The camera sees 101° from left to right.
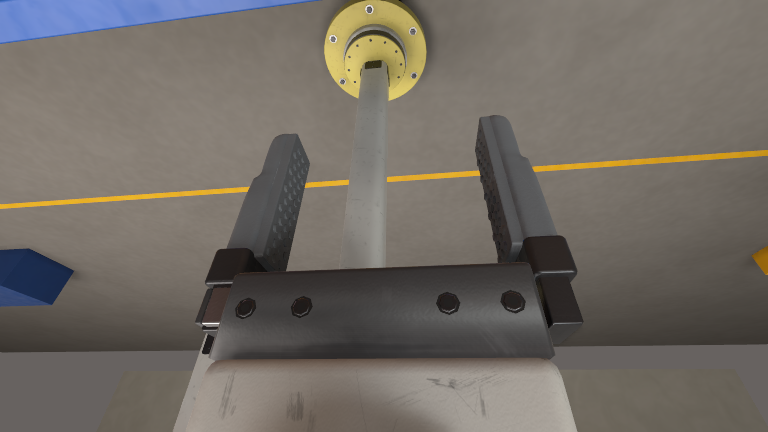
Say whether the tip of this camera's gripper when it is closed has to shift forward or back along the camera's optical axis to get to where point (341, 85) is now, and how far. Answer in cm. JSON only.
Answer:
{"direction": "forward", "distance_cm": 108.6}

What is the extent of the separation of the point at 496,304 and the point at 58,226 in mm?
3037

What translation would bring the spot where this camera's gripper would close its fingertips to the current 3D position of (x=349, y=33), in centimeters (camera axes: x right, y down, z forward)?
(-11.7, -58.0, 93.3)

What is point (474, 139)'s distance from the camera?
147.0 cm

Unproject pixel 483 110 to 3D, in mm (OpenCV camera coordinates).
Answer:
(421, -447, 1343)

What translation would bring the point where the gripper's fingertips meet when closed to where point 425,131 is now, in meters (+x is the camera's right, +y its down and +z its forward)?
(0.186, -0.353, 1.311)

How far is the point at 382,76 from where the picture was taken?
1.008m

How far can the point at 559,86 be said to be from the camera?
1.248 meters

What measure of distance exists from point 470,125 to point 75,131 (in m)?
1.821

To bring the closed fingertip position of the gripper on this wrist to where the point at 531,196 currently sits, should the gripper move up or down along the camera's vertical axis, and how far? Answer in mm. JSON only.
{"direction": "down", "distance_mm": 24}

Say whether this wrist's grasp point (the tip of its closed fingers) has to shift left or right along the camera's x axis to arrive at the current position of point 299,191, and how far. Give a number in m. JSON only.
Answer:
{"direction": "left", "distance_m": 0.034}

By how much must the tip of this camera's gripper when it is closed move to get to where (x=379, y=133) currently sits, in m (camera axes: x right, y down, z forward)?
(-0.014, -0.190, 0.717)

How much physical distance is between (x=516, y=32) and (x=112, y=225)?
2583mm

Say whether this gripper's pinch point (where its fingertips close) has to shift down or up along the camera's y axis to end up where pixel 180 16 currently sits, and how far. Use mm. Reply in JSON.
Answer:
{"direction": "up", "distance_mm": 130}

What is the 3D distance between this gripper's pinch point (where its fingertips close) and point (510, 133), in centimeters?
4.6

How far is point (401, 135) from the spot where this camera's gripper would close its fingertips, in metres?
1.377

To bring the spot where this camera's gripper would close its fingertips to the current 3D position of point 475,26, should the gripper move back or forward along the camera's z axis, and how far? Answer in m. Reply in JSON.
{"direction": "forward", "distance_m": 0.950}

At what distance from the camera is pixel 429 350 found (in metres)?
0.061

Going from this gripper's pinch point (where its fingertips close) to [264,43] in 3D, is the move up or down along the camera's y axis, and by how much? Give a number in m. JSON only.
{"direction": "up", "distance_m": 0.588}

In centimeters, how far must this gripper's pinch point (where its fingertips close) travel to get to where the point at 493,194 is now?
4.8
